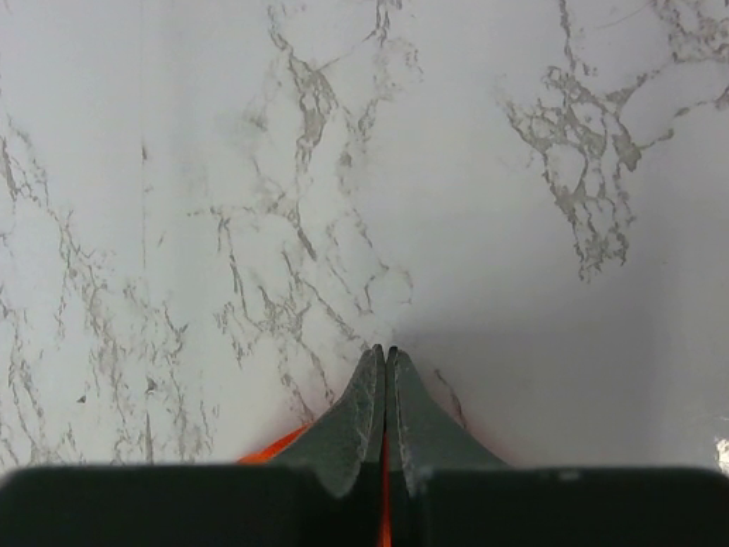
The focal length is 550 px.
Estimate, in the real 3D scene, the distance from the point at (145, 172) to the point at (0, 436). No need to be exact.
Best guess: 0.13 meters.

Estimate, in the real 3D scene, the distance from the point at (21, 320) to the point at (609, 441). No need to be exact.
Best guess: 0.22 meters.

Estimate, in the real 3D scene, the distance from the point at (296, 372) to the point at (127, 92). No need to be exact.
Best guess: 0.12 meters.

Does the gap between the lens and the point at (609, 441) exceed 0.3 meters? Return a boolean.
false

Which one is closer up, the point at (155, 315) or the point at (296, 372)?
I'd say the point at (296, 372).

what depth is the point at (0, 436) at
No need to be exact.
0.23 meters from the camera.

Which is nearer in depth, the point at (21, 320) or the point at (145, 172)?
Looks like the point at (145, 172).

